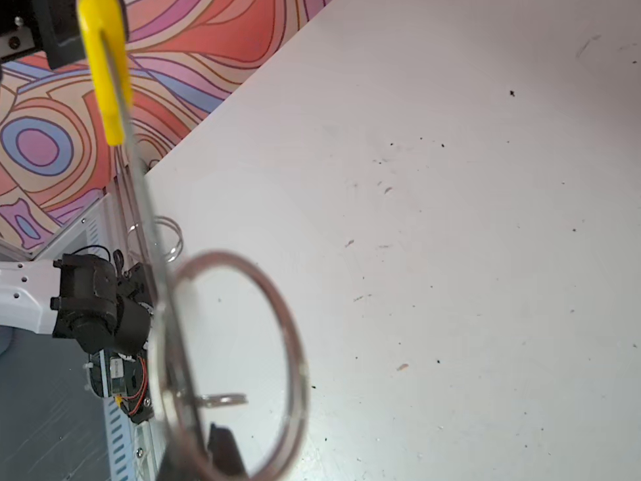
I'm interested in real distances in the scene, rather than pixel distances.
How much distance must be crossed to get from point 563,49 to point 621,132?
0.099 meters

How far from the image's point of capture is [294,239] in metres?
0.516

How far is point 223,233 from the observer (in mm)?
565

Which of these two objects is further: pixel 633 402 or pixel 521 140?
pixel 521 140

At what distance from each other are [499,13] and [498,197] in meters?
0.205

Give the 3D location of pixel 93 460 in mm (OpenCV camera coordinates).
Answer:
(-276, 254, 504)

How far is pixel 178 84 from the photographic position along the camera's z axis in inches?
26.29

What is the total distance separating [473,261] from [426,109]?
16.8 cm

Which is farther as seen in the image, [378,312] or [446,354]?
[378,312]

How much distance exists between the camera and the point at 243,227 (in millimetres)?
554

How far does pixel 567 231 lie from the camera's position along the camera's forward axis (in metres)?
0.417

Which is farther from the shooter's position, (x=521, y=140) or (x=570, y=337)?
(x=521, y=140)

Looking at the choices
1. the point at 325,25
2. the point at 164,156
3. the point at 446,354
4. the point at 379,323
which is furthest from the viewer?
the point at 164,156

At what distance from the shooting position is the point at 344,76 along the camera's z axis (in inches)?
22.93

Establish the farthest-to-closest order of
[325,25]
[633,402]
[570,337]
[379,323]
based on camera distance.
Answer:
1. [325,25]
2. [379,323]
3. [570,337]
4. [633,402]

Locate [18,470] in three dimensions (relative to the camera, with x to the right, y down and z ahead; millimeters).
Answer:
(-416, 304, 547)

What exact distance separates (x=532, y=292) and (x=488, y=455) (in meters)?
0.119

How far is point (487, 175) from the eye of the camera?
46.0 centimetres

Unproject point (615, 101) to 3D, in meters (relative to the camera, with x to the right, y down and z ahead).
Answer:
(0.229, -0.110, 0.441)

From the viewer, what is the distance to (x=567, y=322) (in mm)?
393

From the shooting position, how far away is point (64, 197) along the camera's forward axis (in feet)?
2.298

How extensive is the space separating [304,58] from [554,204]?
14.04 inches

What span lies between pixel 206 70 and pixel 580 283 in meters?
0.540
